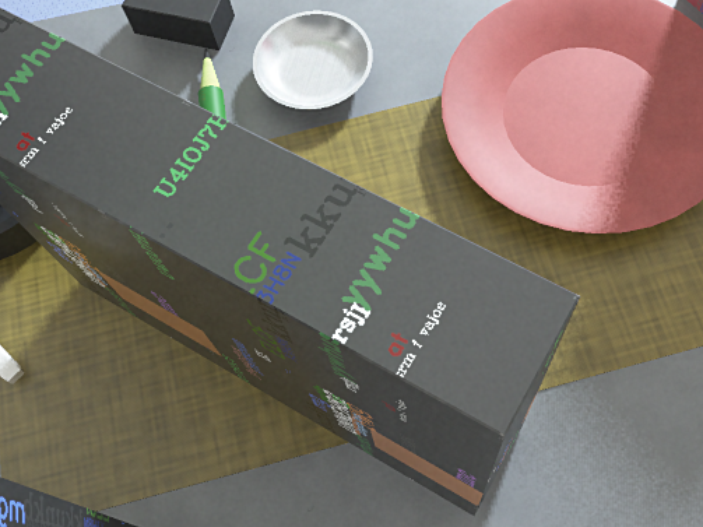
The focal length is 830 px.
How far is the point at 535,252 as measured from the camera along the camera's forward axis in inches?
20.65

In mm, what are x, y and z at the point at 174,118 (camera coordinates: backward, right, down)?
(-337, -72, -59)

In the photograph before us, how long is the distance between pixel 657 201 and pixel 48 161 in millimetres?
362

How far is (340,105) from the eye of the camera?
585 millimetres

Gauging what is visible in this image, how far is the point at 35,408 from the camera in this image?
20.12 inches

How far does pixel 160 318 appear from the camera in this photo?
47.5cm

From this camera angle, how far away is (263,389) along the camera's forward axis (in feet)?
1.61

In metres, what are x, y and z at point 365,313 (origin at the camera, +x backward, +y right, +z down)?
(-0.295, 0.005, 0.018)

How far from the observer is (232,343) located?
1.352 feet

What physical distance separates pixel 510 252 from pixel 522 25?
0.17 m

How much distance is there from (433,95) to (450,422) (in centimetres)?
33.3

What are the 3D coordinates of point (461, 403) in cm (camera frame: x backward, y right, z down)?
(-27.9, 3.8, 4.8)

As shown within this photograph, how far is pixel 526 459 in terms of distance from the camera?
1.551 ft

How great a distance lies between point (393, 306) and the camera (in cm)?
29.6

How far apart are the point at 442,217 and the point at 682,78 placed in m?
0.19

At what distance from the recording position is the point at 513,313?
0.29 metres
